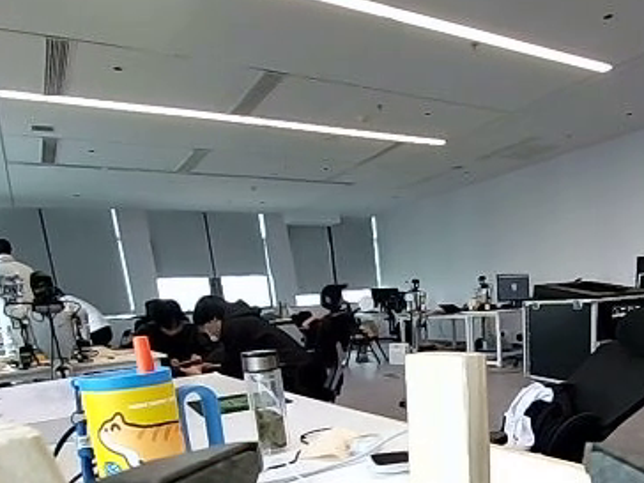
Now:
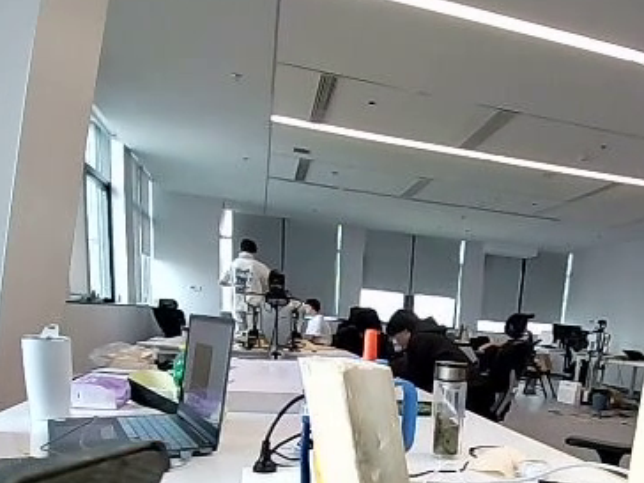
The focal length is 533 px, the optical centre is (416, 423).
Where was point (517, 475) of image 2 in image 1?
[350, 453]
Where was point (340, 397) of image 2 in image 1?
out of view
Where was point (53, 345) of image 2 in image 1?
out of view
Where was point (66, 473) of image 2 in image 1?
on the gripper
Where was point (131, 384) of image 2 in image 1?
out of view
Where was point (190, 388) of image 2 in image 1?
out of view
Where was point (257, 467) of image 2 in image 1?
out of view
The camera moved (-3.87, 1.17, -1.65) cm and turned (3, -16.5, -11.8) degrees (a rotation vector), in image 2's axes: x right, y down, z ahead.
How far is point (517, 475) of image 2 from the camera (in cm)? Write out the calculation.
In image 1: (350, 453)
Lens distortion: small
Corrected for the turn = (350, 453) rotated by (-3, 16.5, 11.8) degrees = (496, 483)
Shift in x = 496 - 517 = -21 px
Pixels from centre = 496 - 416 = 80 px
Depth = (focal length * move right - pixels from centre * move ahead) / shift = (533 * (-3.87) - 80 * (-1.65)) / (-21) = (-2062.71 - (-132)) / (-21) = -1930.71 / (-21) = 91.9 cm
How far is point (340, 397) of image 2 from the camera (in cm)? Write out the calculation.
In image 1: out of view, so can't triangulate
Estimated depth: about 15.0 cm
